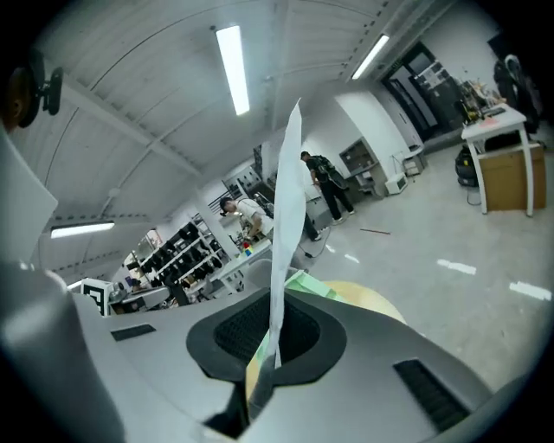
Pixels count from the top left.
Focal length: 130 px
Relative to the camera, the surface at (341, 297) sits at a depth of 1.1 ft.
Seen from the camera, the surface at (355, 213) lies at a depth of 8.3 ft.
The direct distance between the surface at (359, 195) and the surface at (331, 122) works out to 6.3 ft.
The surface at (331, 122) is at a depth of 8.1 ft.
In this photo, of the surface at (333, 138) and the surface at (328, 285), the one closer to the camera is the surface at (328, 285).
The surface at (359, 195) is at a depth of 9.7 ft.
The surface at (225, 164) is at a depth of 9.2 ft.
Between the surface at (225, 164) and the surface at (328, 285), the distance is 10.4 ft.
